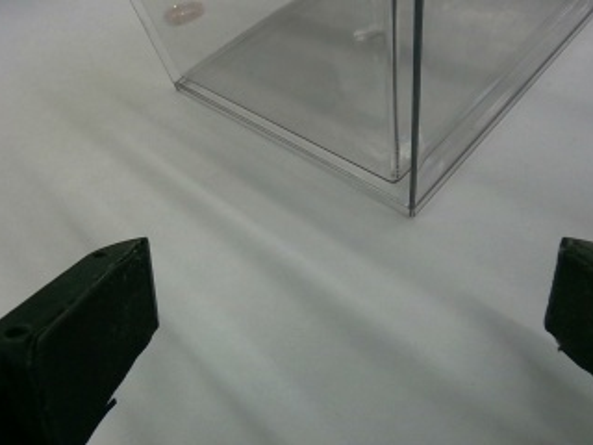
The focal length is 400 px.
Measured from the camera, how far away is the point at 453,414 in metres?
0.102

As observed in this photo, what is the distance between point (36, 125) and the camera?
235mm

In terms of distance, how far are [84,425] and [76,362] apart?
0.035 feet

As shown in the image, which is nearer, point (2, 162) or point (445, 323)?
point (445, 323)

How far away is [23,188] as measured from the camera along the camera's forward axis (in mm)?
201

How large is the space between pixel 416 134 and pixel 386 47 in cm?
6.7

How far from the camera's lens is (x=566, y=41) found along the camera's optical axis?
0.591 ft

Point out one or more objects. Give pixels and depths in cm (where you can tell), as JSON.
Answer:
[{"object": "box", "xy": [365, 84], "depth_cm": 19.0}, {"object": "ring", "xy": [182, 12]}]

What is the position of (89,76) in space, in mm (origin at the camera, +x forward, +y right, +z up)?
(256, -129, 91)

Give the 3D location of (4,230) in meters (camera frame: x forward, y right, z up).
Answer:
(0.184, -0.130, -0.004)

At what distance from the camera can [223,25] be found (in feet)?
0.853

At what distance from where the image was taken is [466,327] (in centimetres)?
11.5

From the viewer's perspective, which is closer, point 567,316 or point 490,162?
point 567,316

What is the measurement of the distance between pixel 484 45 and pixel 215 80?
0.454 ft

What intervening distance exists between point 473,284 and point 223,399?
8.2 centimetres

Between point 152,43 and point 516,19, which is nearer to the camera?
point 516,19

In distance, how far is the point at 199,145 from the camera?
191 millimetres

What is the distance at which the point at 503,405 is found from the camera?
10.1cm
